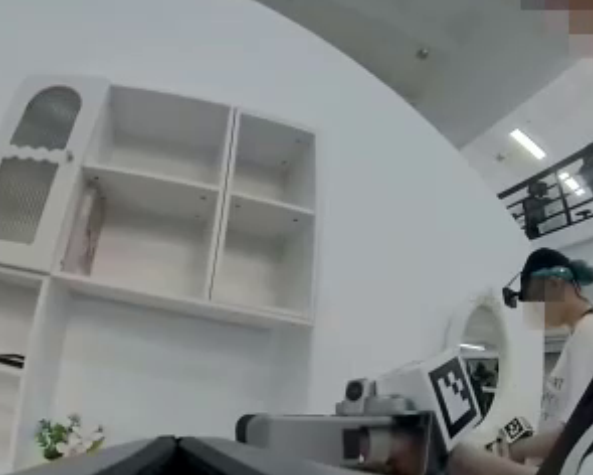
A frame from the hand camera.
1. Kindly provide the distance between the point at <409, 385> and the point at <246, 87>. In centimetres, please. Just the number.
143.3
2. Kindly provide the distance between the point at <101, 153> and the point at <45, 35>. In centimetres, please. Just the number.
94.8
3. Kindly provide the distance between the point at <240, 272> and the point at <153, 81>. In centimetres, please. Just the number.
91.3
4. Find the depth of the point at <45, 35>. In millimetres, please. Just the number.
1050
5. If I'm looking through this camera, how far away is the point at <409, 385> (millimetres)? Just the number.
237
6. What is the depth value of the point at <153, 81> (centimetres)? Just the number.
117.7
